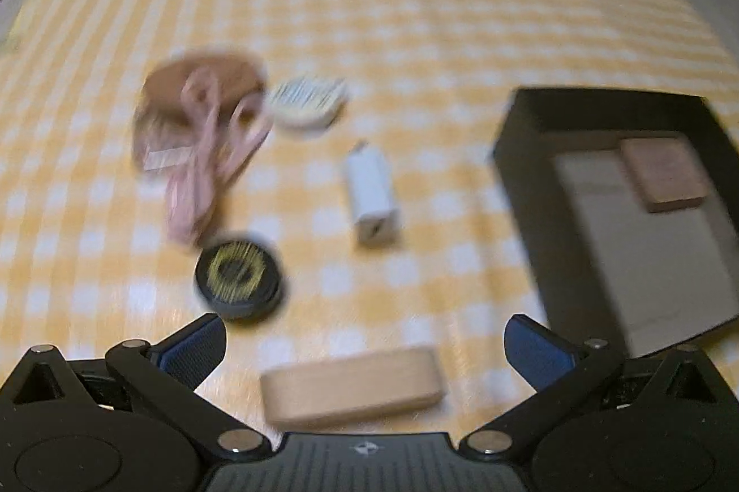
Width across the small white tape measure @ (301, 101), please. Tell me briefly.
That'd be about 5.7 centimetres.
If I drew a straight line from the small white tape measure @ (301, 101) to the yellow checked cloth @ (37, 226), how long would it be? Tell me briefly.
Just about 21.6 centimetres.
